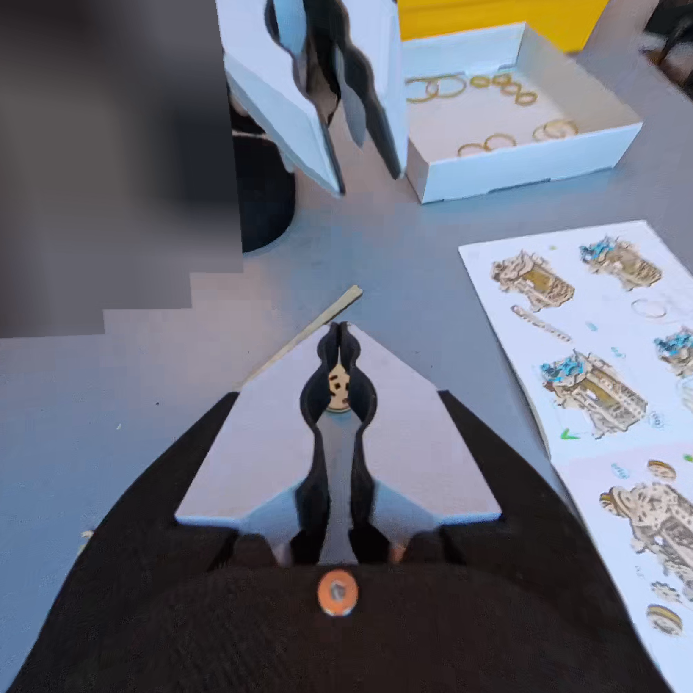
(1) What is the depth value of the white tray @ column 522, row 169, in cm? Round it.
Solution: The camera is separated from the white tray @ column 522, row 169 by 27 cm.
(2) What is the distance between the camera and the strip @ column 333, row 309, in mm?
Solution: The distance between the lens and the strip @ column 333, row 309 is 224 mm.
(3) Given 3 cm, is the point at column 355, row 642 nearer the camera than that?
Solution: No.
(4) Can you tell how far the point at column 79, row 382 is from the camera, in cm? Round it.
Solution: The estimated depth of the point at column 79, row 382 from the camera is 21 cm.
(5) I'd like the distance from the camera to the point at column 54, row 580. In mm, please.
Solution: From where the picture was taken, the point at column 54, row 580 is about 154 mm away.
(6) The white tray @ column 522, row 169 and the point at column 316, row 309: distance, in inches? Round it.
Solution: In the real scene, the white tray @ column 522, row 169 and the point at column 316, row 309 are separated by 8 in, point to point.
